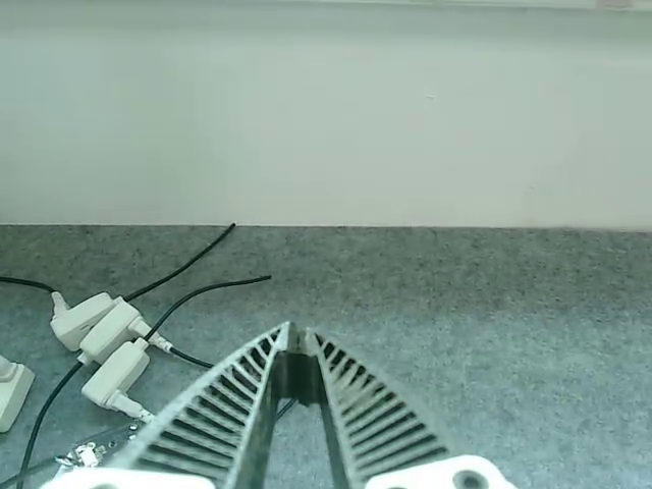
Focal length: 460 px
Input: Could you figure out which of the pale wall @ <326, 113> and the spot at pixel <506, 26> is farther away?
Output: pale wall @ <326, 113>
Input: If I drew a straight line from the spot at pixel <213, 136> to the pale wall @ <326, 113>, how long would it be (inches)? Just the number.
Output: 3.9
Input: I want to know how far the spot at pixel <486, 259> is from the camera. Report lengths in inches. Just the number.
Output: 18.0
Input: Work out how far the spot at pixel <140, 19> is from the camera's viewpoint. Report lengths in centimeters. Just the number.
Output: 31.2
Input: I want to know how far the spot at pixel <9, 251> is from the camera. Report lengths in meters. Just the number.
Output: 0.454
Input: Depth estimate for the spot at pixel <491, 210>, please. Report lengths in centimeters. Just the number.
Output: 46.3
